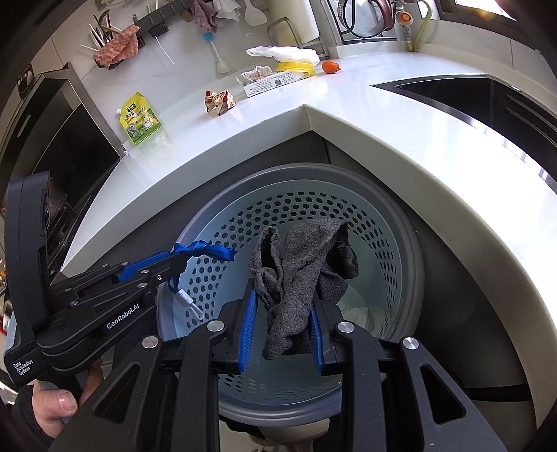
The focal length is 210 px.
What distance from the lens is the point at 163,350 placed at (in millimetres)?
62

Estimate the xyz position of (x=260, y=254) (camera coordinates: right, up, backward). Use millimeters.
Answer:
(-11, -10, -124)

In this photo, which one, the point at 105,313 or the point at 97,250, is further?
the point at 97,250

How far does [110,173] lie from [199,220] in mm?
576

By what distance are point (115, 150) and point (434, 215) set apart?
87.3 cm

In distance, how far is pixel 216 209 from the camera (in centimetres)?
26.9

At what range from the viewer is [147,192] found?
0.745 ft

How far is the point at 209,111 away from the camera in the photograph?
14.77 inches

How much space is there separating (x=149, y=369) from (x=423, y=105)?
266 mm

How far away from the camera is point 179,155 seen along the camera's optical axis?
0.825 ft

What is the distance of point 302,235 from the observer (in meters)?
0.130

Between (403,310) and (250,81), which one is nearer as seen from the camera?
(403,310)

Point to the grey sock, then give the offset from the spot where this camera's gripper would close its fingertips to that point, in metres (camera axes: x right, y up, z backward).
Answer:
[299,274], offset (0.009, 0.017, 0.019)

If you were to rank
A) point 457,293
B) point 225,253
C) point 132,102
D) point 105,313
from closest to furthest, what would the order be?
point 105,313 → point 457,293 → point 225,253 → point 132,102

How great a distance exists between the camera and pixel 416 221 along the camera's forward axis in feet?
0.484

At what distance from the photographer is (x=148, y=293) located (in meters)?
0.110

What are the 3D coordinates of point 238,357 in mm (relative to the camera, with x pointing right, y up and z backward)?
(-14, -41, -64)

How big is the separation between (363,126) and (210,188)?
0.197m
